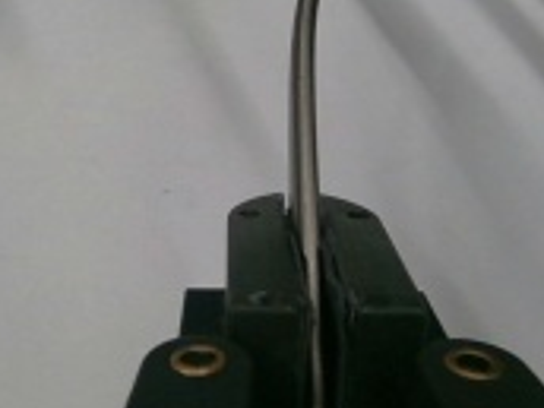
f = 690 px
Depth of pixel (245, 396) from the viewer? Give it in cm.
6 cm

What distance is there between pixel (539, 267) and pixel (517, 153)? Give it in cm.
3 cm

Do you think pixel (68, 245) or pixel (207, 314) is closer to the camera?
pixel (207, 314)

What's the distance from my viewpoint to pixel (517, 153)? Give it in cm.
17 cm

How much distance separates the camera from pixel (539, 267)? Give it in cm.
16 cm

